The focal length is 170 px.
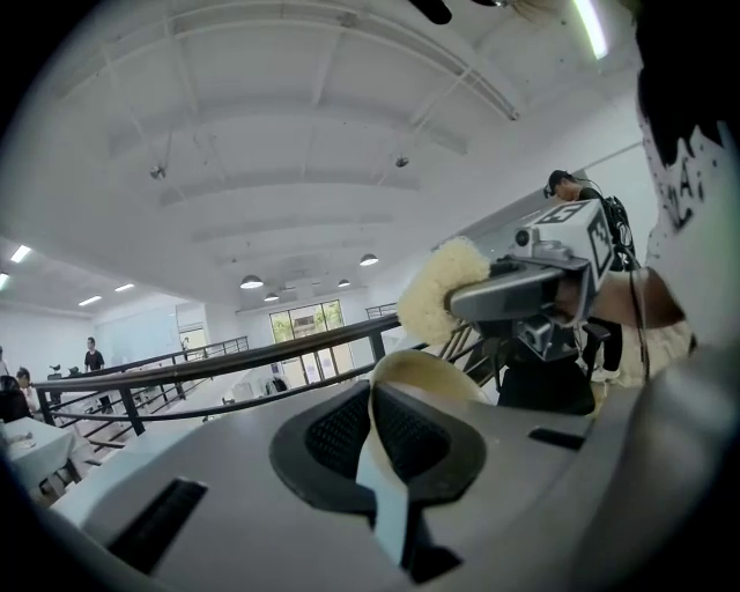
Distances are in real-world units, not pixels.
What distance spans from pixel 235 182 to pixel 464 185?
14.879 feet

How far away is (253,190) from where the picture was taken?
2766 mm

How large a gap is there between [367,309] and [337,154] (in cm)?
556.4

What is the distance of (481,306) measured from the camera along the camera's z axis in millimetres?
120

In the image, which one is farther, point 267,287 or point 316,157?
point 267,287

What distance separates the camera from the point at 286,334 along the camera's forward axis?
6549 mm

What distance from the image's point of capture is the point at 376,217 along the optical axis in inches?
201.91

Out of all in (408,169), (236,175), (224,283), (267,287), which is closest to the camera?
(236,175)

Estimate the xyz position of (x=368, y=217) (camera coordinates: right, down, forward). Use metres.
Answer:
(0.010, -2.310, 5.016)

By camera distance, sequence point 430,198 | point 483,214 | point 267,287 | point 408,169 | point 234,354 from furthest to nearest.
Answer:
1. point 267,287
2. point 430,198
3. point 408,169
4. point 483,214
5. point 234,354

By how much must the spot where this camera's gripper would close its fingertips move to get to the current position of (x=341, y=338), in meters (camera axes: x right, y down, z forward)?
(-0.136, 0.163, 0.721)

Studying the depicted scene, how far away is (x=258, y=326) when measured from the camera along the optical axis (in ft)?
21.042

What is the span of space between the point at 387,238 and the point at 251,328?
21.392ft

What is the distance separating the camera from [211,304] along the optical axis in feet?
14.054

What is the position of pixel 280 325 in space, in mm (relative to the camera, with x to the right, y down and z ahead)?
(-3520, 1270, 6516)

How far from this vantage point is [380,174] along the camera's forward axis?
340.9 cm

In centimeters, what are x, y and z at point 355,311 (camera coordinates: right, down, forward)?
(-51.0, 72.6, 710.2)

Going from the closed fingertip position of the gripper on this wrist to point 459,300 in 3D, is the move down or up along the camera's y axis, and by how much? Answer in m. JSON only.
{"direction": "up", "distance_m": 0.049}

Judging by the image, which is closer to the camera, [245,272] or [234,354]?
[234,354]

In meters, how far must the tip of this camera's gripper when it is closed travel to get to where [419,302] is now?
0.065

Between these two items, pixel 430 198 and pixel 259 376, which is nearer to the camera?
pixel 430 198

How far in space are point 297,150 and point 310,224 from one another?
2.188m

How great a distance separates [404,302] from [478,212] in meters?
4.000

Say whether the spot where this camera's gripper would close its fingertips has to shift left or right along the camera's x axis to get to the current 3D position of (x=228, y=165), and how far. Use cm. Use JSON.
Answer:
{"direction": "left", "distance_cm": 232.8}

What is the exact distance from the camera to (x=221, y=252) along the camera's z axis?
4088mm

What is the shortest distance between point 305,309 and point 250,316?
2385 mm

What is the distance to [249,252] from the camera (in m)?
4.675
